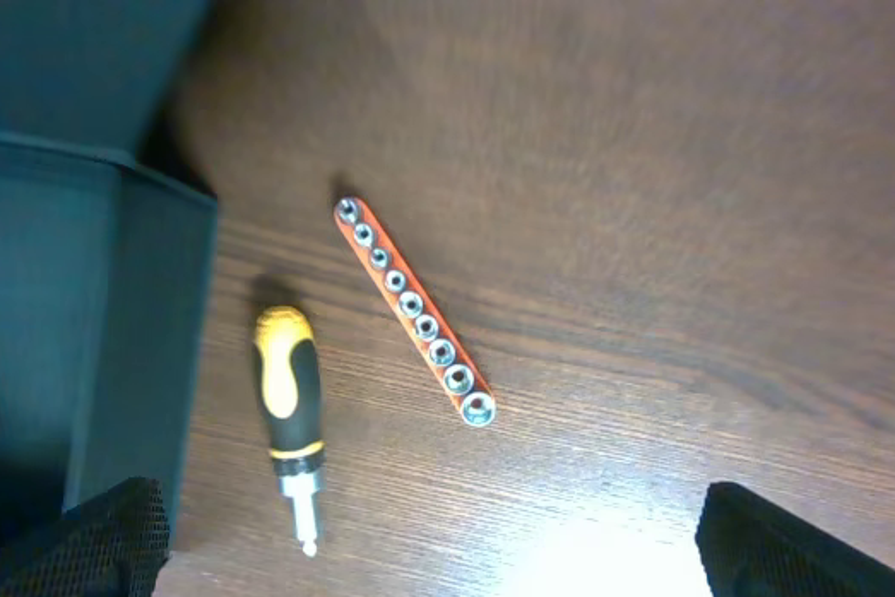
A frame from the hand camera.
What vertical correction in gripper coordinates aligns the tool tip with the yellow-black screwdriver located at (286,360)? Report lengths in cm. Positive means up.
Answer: -5.1
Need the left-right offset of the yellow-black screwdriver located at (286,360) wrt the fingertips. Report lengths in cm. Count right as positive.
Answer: -6.4
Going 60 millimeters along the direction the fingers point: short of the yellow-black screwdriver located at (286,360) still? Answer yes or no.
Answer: yes
